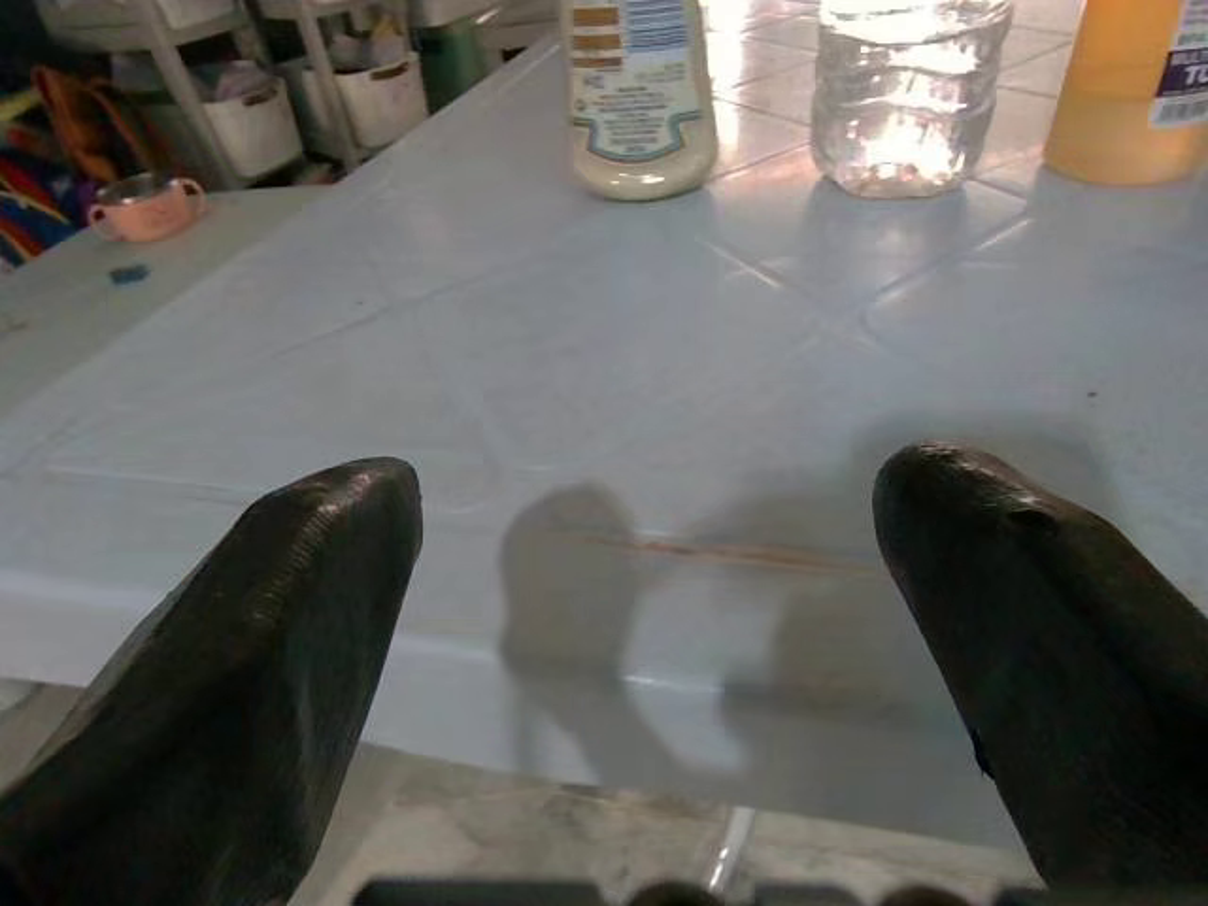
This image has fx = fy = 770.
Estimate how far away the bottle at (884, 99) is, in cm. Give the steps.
Actual size ≈ 6.2 cm
Opposite edges: (814, 99), (993, 99)
Size in the image = 993 - 814 = 179 px
Distance from the camera = focal length * actual size / size in the image = 770 * 6.2 / 179 = 26.7 cm
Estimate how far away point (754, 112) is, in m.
0.382
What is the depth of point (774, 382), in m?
0.200
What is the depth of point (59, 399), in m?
0.235
